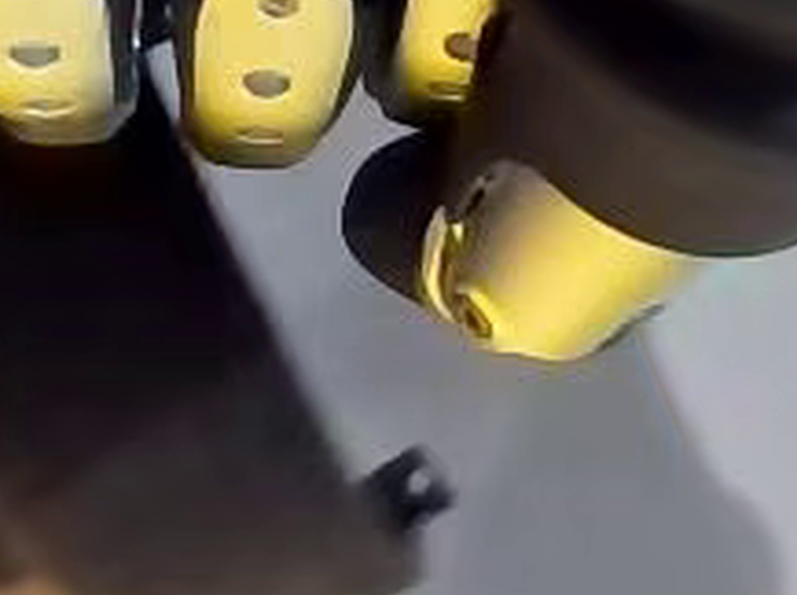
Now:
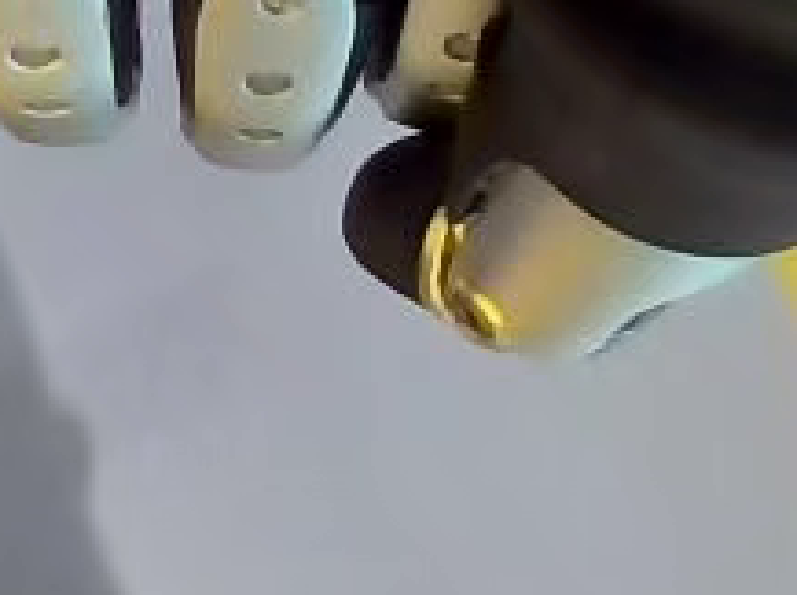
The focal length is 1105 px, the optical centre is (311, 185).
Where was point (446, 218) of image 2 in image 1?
on the gripper
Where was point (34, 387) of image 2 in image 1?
hidden
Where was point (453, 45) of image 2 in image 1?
on the gripper
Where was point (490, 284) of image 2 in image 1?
on the gripper
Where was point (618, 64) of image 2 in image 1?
on the gripper
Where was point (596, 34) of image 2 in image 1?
on the gripper
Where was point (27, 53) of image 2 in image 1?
on the gripper
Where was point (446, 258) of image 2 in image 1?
on the gripper
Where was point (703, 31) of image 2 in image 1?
on the gripper
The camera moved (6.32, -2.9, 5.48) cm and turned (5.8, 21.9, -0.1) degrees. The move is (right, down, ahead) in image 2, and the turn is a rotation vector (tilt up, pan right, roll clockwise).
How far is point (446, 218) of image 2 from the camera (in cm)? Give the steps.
In image 1: it moves with the camera, so can't triangulate
Depth by eye ≈ 11.4 cm
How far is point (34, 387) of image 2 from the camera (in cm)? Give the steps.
In image 1: hidden, so can't triangulate
Depth by eye ≈ 75.6 cm
